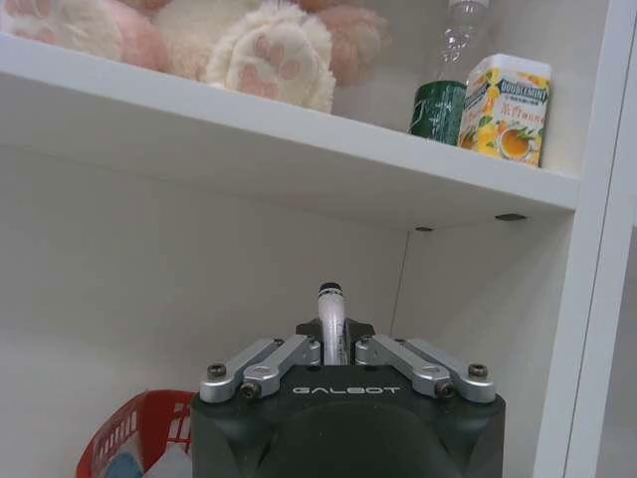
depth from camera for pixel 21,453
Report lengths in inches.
15.0 inches
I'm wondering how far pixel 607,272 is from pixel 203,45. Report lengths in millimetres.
294 millimetres
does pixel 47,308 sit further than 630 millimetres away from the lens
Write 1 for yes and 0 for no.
0
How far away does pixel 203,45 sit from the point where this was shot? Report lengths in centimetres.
27.3 centimetres
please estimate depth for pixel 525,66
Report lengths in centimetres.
24.6 centimetres
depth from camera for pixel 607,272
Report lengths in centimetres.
21.5 centimetres
